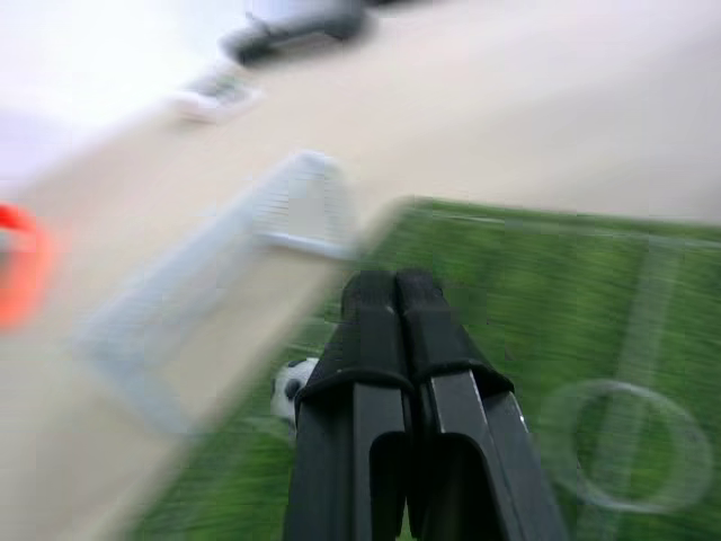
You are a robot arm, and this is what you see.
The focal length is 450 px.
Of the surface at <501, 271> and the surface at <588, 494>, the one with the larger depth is the surface at <501, 271>.
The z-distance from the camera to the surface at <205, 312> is 23.2 cm.
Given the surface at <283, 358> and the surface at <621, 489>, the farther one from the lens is the surface at <283, 358>.
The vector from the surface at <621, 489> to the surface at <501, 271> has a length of 9.7 cm.
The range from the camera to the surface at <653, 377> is 13.2 cm.
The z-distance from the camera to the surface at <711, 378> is 12.6 cm.
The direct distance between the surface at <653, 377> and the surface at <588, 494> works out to 4.4 cm.
